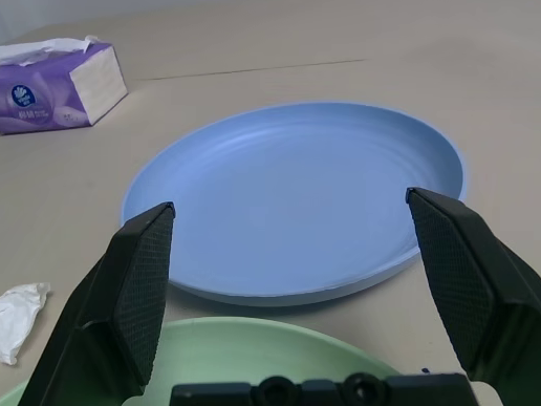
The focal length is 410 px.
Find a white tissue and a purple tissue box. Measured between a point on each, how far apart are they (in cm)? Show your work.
White tissue: at (24, 54), depth ≈ 43.8 cm
Purple tissue box: at (66, 90), depth ≈ 40.4 cm
Gap across the image ≈ 7.8 cm
Depth gap = 43.8 − 40.4 = 3.4 cm
Total distance = √(gap across the image² + depth gap²) = √(7.8² + 3.4²) = 8.5 cm
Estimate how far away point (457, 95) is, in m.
0.34
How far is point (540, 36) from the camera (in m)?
0.43
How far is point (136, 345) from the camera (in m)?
0.09
